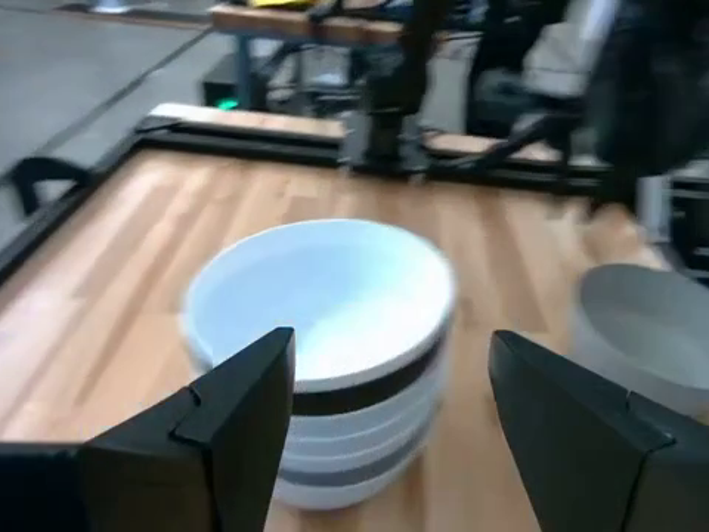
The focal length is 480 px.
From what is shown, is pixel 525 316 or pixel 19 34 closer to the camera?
pixel 525 316

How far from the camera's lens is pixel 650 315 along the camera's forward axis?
0.507m

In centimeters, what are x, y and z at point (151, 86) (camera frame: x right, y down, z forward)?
(-150.2, -132.9, 354.4)

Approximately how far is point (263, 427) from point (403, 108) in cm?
64.6

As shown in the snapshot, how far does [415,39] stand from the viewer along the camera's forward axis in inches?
23.50

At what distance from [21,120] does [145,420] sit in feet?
11.801

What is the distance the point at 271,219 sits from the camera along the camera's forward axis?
2.012 ft

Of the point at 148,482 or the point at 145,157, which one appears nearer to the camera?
the point at 148,482

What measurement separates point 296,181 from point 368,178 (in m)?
0.110

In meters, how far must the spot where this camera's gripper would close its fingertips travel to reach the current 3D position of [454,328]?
0.385

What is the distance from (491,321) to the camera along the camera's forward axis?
496 millimetres

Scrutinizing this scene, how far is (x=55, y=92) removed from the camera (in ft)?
10.828

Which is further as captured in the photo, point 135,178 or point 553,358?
point 135,178

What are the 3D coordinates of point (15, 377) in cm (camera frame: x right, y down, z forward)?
(-27.9, 9.2, 39.1)

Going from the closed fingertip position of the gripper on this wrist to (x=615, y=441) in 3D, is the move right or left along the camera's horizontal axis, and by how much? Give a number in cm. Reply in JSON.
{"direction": "right", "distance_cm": 2.4}

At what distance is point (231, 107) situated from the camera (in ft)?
7.328

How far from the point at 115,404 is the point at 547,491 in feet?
1.246

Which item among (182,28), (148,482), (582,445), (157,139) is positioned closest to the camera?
(148,482)

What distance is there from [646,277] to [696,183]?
0.389 m

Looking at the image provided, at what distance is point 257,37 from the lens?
1676 millimetres

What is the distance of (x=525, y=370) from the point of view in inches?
3.44

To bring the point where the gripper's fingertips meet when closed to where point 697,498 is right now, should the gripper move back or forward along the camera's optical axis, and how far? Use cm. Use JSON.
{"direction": "back", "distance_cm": 6.0}

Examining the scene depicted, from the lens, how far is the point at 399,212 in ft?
2.149

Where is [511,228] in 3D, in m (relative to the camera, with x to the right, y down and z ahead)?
(0.214, -0.051, 0.648)

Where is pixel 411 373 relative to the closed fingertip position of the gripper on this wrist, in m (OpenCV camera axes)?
(0.020, 0.038, 0.148)

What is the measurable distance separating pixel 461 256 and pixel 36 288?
464 mm

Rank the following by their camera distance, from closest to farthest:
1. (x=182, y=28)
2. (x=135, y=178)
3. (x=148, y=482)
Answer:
(x=148, y=482), (x=135, y=178), (x=182, y=28)
